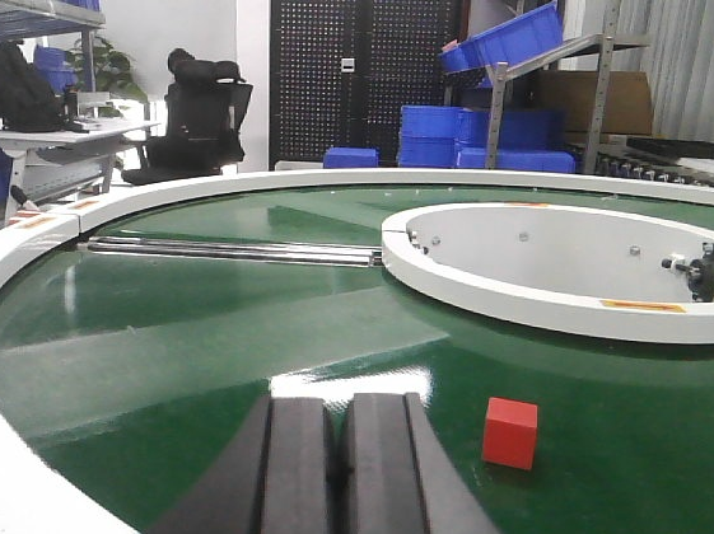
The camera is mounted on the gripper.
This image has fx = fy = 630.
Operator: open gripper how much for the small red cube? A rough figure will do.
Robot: Roughly 0.03 m.
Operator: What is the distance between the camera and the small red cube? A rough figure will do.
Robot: Roughly 0.44 m.
